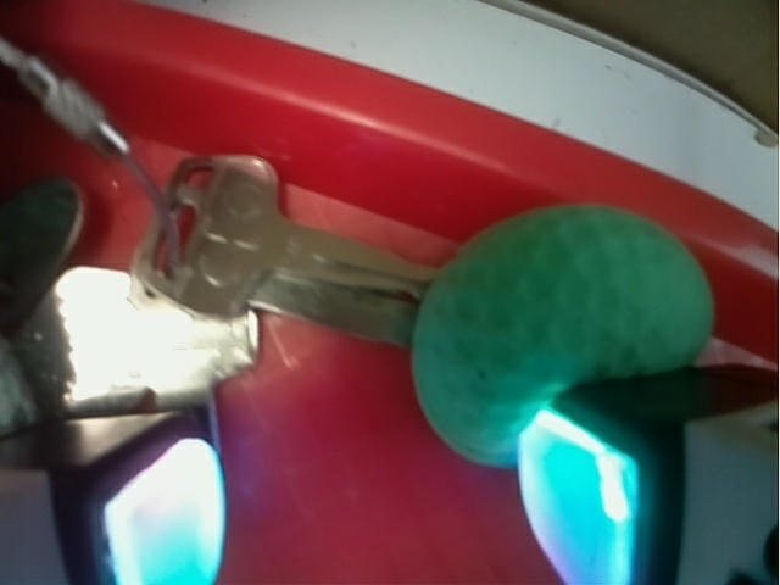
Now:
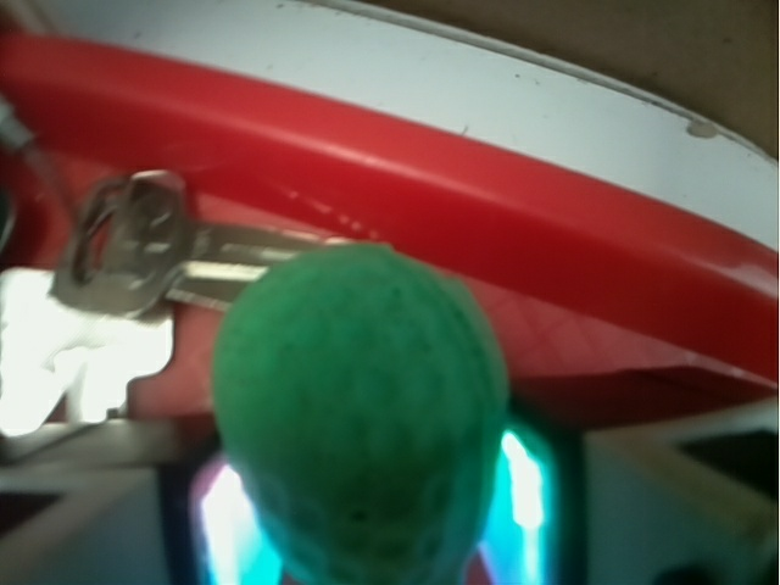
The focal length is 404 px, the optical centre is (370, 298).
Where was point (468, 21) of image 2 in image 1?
[560, 7]
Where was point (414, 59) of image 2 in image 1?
[504, 43]
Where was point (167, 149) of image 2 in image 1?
[256, 135]
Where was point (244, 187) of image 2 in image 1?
[338, 179]
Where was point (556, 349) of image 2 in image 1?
hidden
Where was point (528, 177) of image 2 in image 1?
[651, 187]
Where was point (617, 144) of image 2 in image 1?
[702, 147]
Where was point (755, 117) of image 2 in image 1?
out of view
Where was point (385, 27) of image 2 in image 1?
[472, 7]
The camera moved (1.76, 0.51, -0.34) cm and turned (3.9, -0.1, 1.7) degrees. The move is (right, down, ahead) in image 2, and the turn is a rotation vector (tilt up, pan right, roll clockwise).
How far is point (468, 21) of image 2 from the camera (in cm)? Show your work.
In image 1: (560, 7)
Lens distortion: too large to triangulate
Depth by eye: about 9.2 cm
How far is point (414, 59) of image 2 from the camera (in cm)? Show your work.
In image 1: (504, 43)
Lens distortion: too large to triangulate
Depth by eye: about 9.2 cm
